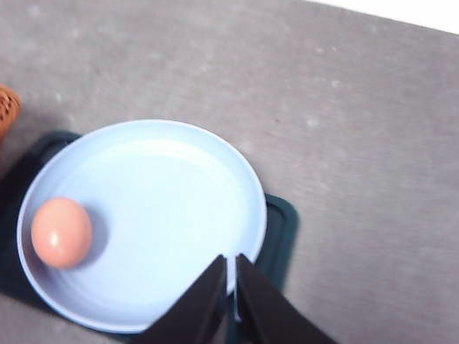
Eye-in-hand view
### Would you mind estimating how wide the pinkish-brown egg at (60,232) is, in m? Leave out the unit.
0.04

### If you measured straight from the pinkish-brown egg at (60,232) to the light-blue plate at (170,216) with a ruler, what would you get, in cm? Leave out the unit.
9

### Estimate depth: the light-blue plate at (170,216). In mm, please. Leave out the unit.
354

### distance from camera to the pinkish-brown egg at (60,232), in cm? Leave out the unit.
30

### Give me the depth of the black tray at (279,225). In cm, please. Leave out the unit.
36

